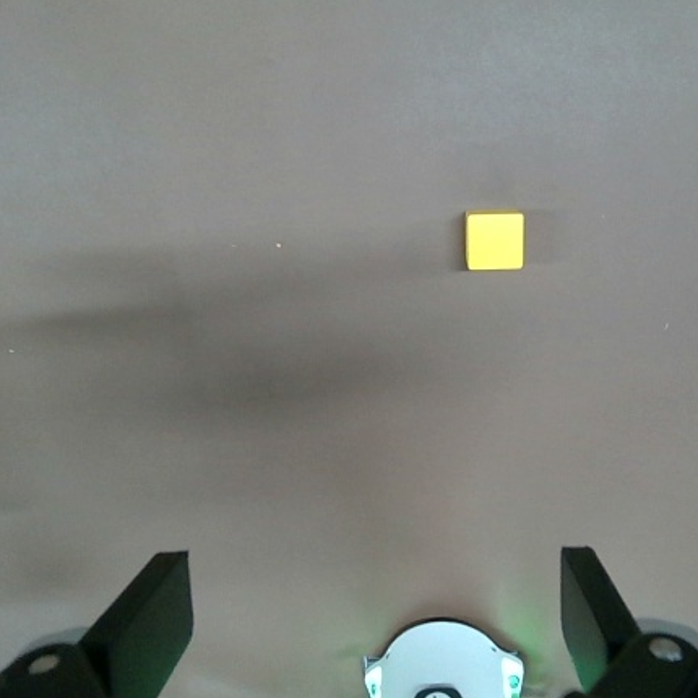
The planar move that aligns the end effector with the yellow block is 8.4 cm right and 10.1 cm up.
The camera's distance to the yellow block comes out to 56.1 cm.
